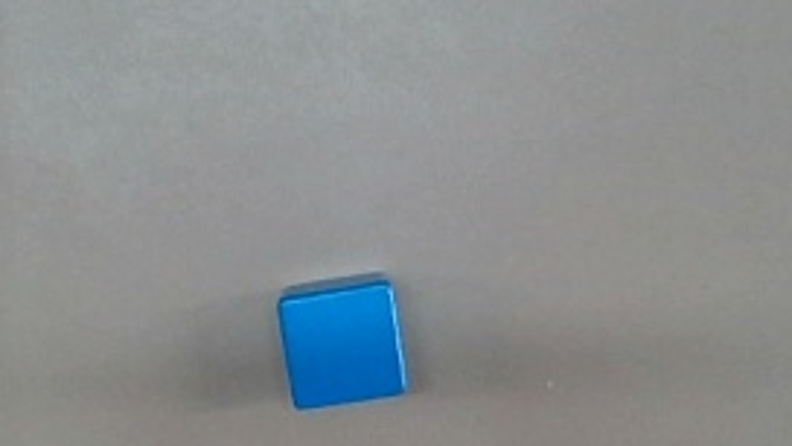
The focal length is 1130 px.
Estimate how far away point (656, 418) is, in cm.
53.7
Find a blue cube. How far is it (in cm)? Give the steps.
Pixel: (342, 342)
Edges: (334, 281), (352, 403)
Size in the image = √((352 − 334)² + (403 − 281)²) = 123 px
Real size ≈ 5.2 cm
Distance = focal length × real size / size in the image = 1130 × 5.2 / 123 = 47.8 cm
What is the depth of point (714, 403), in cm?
53.6
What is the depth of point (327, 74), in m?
0.51
